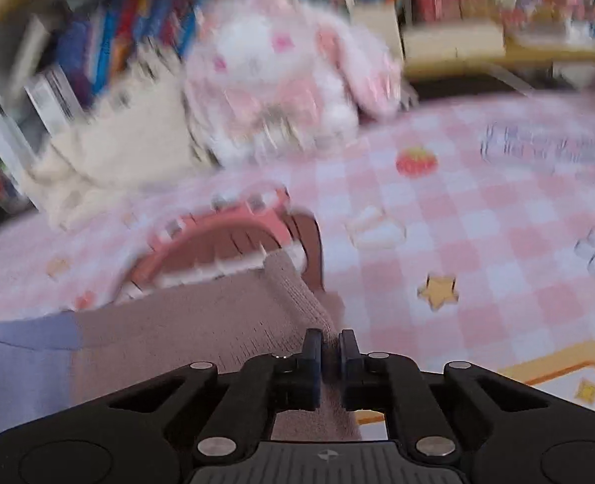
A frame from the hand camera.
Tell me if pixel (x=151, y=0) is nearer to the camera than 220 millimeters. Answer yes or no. no
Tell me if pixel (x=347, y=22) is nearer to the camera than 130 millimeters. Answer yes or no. no
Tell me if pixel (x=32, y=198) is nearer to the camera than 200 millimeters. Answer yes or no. no
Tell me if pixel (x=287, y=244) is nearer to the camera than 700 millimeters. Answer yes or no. yes
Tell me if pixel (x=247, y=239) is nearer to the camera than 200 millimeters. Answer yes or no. no
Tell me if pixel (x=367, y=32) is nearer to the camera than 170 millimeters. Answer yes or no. no
